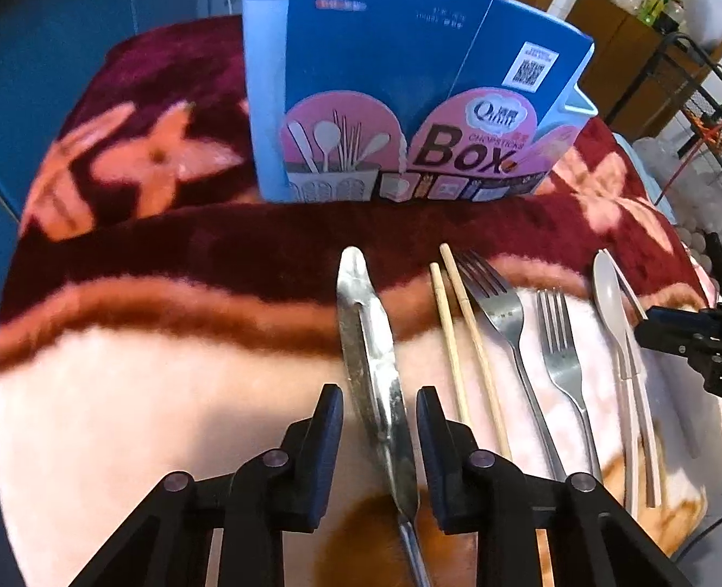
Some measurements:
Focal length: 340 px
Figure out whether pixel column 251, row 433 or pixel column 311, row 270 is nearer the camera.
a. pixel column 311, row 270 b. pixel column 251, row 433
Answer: b
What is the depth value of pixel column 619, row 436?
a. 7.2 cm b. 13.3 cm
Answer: b
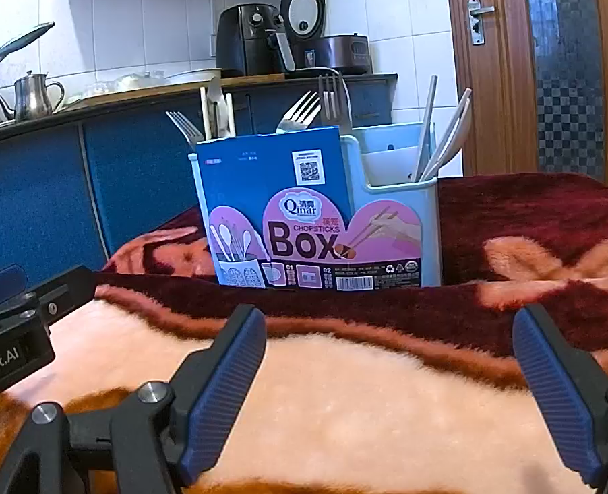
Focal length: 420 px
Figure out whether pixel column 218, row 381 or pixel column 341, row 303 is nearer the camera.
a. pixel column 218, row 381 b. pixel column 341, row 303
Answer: a
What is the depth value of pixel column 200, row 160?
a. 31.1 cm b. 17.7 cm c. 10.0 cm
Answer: a
